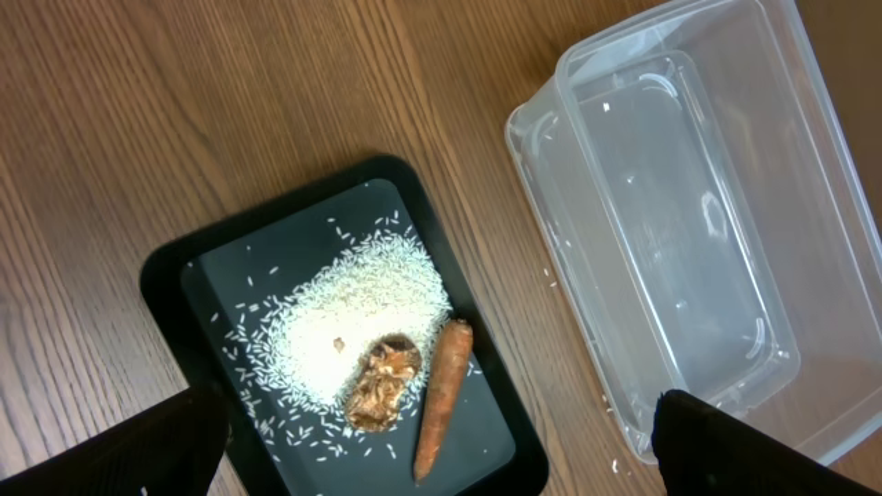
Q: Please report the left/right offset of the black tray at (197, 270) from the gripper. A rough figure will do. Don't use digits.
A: Left one hundred seventy millimetres.
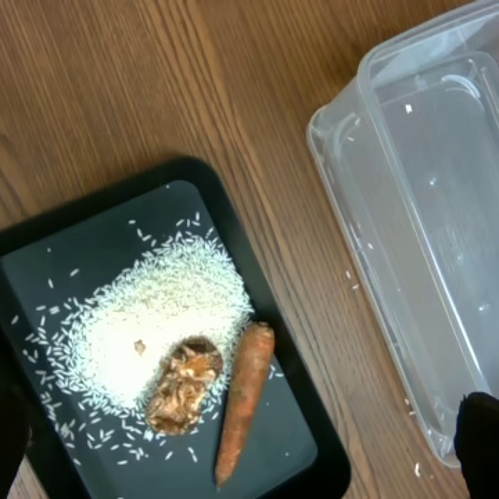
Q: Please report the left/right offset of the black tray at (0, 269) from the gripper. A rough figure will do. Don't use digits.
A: Left one hundred sixty-eight millimetres.
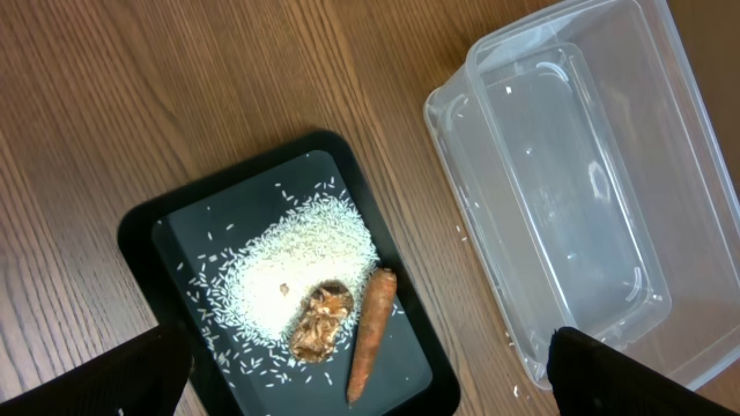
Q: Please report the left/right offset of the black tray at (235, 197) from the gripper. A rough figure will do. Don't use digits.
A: Left one hundred seventeen millimetres.
